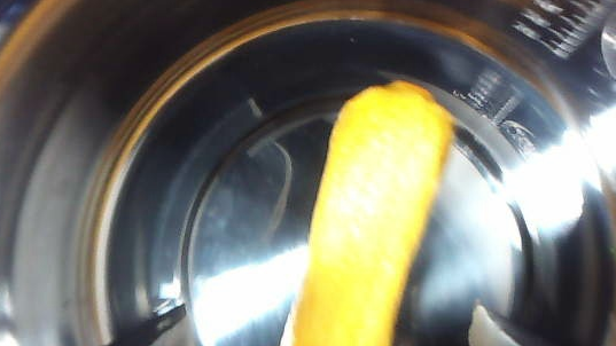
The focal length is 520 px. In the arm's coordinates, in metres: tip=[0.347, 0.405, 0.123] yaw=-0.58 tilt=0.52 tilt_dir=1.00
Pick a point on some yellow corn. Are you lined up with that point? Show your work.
Yellow corn: at (363, 276)
Spot straight below the gripper: (330, 314)
Gap right in the image ≈ 0.010 m
Gap up in the image ≈ 0.011 m
Image right, in the arm's axes = (cos(yaw), sin(yaw)) = (cos(-0.58), sin(-0.58)) = (0.836, -0.548)
Image up, in the arm's axes = (-sin(yaw), cos(yaw)) = (0.548, 0.836)
Move = gap right * image right + gap up * image up = 0.010 * (0.836, -0.548) + 0.011 * (0.548, 0.836) = (0.014, 0.004) m
New position = tip + move = (0.347, 0.405) + (0.014, 0.004) = (0.361, 0.409) m
Distance to move = sqrt(0.014^2 + 0.004^2) = 0.015 m
Lined up (within 0.02 m)? 0.015 < 0.02, so yes
